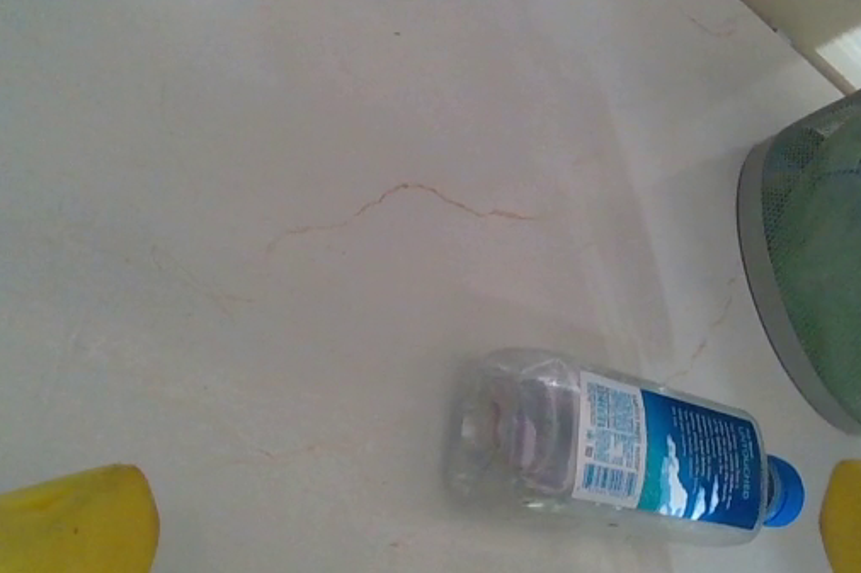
From the end effector fingertips to the printed label located at column 666, row 454 it is 15.4 centimetres.
The labelled bottle located at column 560, row 436 lies at roughly 21.2 centimetres from the camera.
